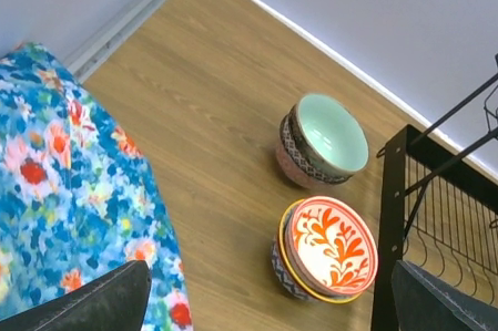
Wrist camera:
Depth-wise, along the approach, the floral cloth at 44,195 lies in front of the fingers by 6.7 inches.
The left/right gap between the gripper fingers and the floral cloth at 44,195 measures 7.9 inches left.
